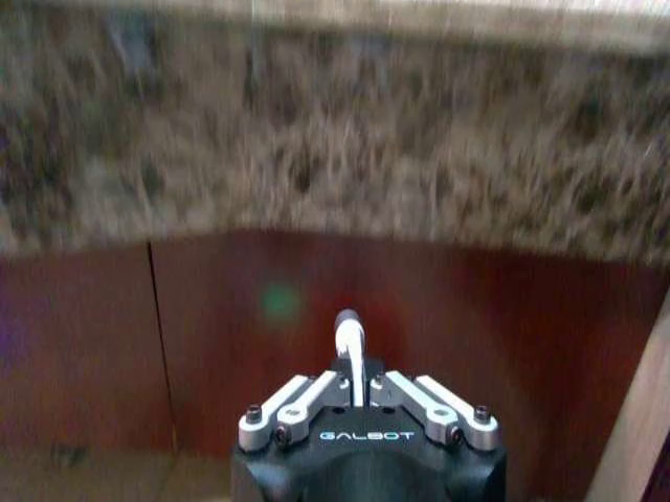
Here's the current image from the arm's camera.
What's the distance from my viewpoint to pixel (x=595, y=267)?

46.9cm

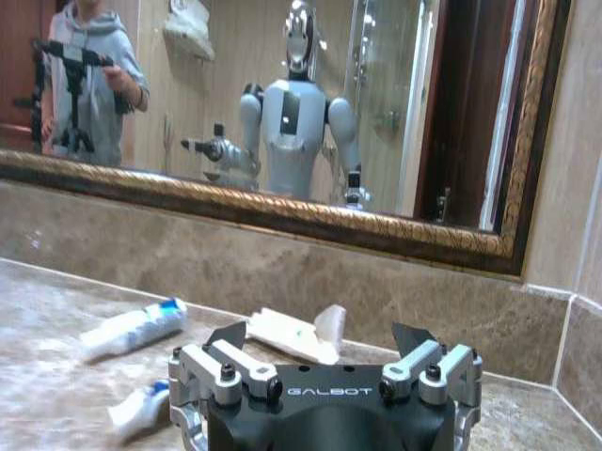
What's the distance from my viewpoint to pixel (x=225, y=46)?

160.3cm

